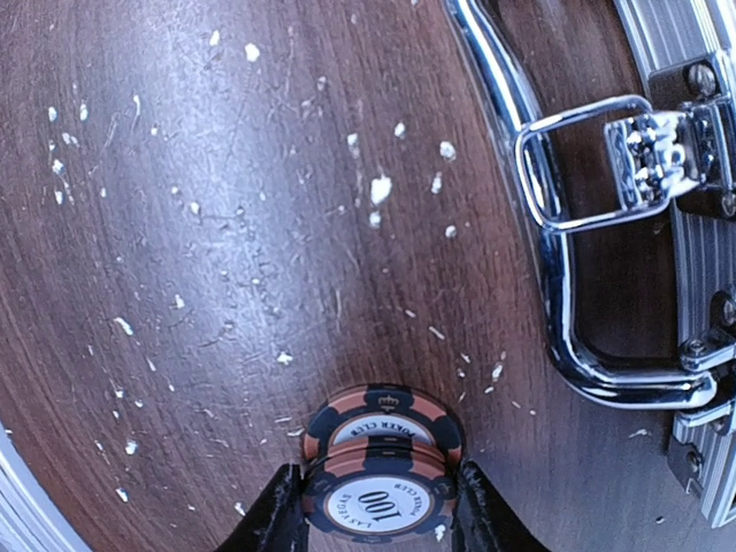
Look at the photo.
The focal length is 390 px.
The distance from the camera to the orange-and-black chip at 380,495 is 0.075 m.
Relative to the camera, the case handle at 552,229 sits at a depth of 0.063 m.
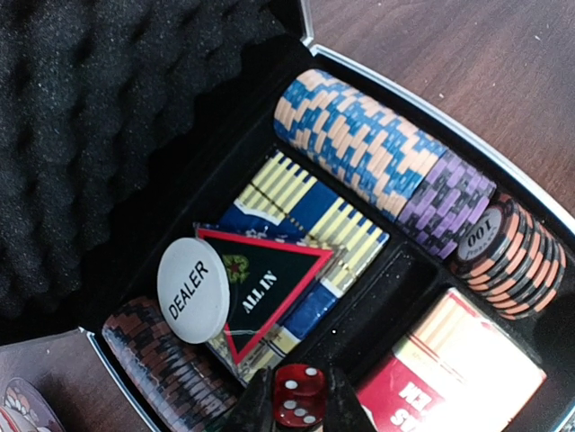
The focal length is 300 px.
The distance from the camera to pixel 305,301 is 0.120 m.
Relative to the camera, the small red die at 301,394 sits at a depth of 0.084 m.
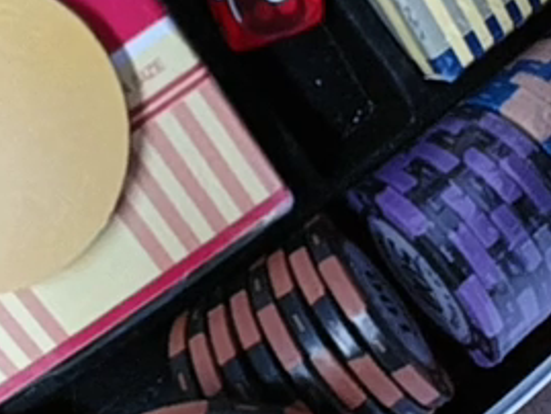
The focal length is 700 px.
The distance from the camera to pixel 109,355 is 0.112 m.
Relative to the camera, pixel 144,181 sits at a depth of 0.102 m.
